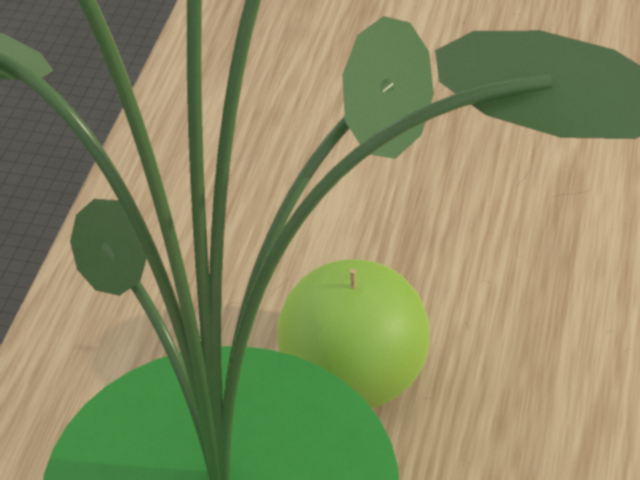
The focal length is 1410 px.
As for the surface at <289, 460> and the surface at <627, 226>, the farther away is the surface at <627, 226>.
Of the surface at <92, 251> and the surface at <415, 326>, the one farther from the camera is the surface at <415, 326>.
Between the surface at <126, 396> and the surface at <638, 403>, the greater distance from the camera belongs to the surface at <638, 403>.
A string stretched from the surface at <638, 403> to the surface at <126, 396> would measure 25.3 cm.
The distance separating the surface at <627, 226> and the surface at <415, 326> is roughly 16.6 cm.
